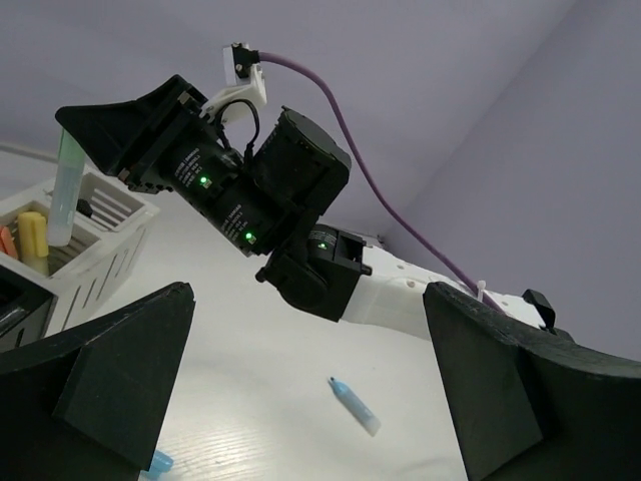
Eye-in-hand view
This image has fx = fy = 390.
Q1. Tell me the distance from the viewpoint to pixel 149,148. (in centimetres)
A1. roughly 31.0 cm

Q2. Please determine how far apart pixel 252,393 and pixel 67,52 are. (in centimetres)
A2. roughly 56.9 cm

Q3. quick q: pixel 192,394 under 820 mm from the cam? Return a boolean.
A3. true

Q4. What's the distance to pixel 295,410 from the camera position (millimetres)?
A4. roughly 542 mm

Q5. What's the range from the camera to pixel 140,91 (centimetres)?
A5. roughly 65.7 cm

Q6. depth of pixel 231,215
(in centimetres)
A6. roughly 31.6 cm

